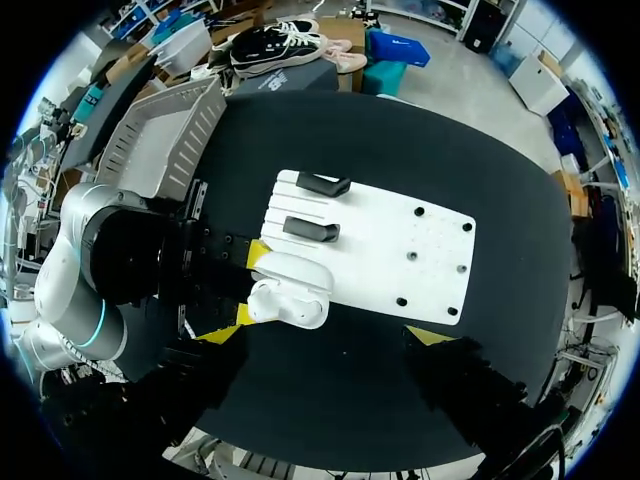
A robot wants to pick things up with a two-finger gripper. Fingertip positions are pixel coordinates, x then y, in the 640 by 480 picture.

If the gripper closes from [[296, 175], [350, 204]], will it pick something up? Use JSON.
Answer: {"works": true}

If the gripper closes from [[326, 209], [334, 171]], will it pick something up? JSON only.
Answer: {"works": true}

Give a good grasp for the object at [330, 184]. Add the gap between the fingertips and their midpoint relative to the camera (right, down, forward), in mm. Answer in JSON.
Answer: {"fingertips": [[319, 203], [328, 174]], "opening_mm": 42, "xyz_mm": [-1, -82, 266]}

